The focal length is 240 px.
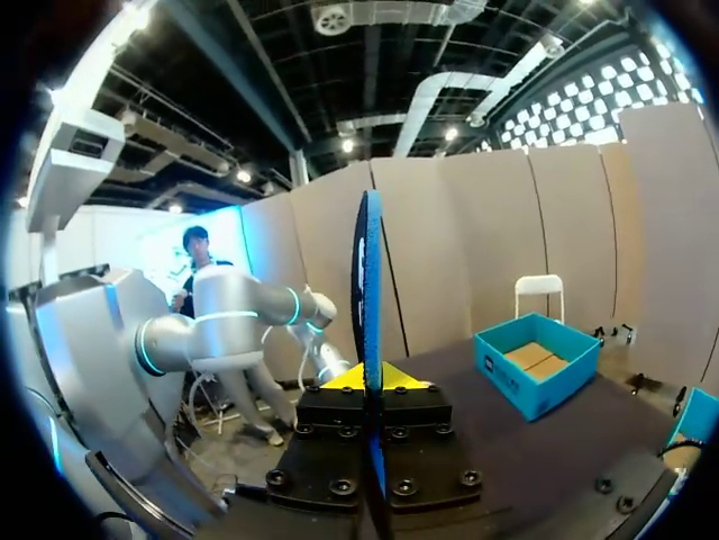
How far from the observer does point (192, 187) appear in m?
3.705

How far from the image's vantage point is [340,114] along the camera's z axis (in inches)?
169.59

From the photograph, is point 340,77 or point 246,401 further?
point 340,77

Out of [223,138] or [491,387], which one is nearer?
[491,387]

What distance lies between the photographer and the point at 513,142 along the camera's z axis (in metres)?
4.176

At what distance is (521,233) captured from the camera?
173.0 centimetres

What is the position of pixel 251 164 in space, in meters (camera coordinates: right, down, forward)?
(-2.901, -2.606, 4.525)

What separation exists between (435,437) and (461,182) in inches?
78.76

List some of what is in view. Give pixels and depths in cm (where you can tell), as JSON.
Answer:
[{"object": "insole", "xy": [370, 293]}, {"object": "teal box", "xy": [538, 354], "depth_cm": 71.5}]

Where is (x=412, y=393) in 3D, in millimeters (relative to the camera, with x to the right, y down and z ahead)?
(15, 46, 84)

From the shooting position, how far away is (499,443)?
429 mm

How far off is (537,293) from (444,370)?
53.68 inches

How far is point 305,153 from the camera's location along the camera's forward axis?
497.0cm

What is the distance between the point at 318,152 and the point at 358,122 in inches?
49.29

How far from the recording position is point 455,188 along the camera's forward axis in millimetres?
1773

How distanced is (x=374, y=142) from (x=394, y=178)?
4.433m

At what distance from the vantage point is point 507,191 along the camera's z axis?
168.5cm

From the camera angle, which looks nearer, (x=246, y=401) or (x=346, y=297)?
(x=246, y=401)
